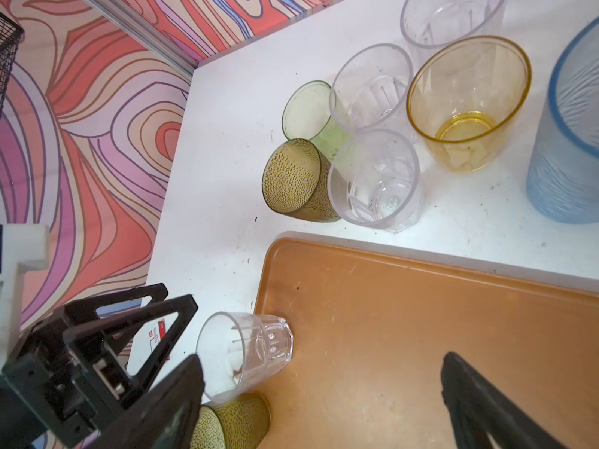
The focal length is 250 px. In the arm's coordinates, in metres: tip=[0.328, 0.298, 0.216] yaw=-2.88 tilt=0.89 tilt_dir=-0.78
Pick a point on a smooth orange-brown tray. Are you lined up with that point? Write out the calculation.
Smooth orange-brown tray: pixel (585, 359)
Going straight down, the gripper lands at: (416, 323)
Gap right in the picture ≈ 0.121 m
Gap up in the picture ≈ -0.019 m
Picture right, in the arm's axes = (cos(yaw), sin(yaw)) = (cos(-2.88), sin(-2.88)) = (-0.966, -0.259)
Picture up, in the arm's axes = (-sin(yaw), cos(yaw)) = (0.259, -0.966)
Move = gap right × picture right + gap up × picture up = 0.121 × (-0.966, -0.259) + (-0.019) × (0.259, -0.966) = (-0.122, -0.013) m
Goal = tip + move = (0.328, 0.298) + (-0.122, -0.013) = (0.206, 0.285) m
Length of the move = √((-0.122)² + (-0.013)²) = 0.123 m
Lined up (within 0.02 m)? 0.123 ≥ 0.02, so no
